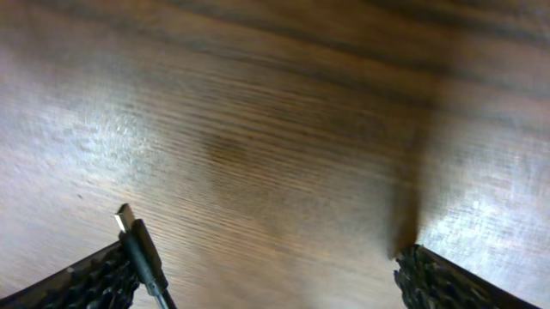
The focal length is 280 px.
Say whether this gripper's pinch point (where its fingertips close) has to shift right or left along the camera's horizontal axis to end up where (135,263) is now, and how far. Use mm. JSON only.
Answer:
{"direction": "left", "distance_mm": 44}

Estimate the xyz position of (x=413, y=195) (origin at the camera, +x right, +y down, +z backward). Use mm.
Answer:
(44, 13, -87)

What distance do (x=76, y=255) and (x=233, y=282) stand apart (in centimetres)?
9.3

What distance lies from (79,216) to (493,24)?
0.566 feet

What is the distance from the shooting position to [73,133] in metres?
0.110

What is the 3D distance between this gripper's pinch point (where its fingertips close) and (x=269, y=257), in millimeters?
24

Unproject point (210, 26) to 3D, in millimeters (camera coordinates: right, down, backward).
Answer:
(-17, -36, -77)

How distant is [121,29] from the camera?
0.277ft

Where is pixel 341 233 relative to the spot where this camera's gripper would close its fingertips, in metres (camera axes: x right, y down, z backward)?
(0.025, -0.006, -0.007)

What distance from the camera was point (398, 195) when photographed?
8.8 centimetres

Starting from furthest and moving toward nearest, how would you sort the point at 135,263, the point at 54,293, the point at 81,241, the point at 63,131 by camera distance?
1. the point at 81,241
2. the point at 63,131
3. the point at 135,263
4. the point at 54,293

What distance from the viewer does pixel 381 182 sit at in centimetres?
8.8

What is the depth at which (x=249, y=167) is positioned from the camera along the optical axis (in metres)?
0.097

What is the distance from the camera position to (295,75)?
0.078 metres

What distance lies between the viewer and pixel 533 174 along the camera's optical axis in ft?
0.249

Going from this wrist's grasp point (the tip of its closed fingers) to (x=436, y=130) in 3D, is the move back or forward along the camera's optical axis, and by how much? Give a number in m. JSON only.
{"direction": "back", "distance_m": 0.018}

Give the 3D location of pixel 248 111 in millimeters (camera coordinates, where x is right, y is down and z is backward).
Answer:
(-7, -13, -87)

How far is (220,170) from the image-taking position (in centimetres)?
10.1

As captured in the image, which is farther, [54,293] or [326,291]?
[326,291]

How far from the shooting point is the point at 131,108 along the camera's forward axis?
97 millimetres

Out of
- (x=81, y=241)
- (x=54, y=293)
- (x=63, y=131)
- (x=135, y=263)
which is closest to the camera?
(x=54, y=293)

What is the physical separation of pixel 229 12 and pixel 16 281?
0.767 ft

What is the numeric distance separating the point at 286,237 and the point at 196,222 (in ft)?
0.127

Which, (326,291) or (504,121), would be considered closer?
(504,121)

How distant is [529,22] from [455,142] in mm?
31

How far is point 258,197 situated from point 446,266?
0.061 m

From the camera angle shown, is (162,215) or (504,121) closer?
(504,121)
